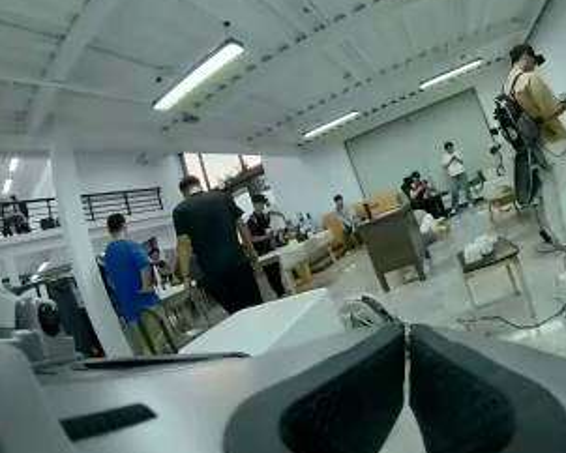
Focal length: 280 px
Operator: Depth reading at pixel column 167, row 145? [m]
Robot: Somewhere near 4.4 m.
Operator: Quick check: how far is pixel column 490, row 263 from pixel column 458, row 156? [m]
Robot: The distance is about 3.6 m.
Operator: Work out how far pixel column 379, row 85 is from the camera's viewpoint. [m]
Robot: It's roughly 4.2 m from the lens.
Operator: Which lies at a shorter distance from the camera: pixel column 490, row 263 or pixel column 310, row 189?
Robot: The closer one is pixel column 490, row 263.
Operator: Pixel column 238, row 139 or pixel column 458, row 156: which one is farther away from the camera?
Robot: The farther one is pixel column 238, row 139.
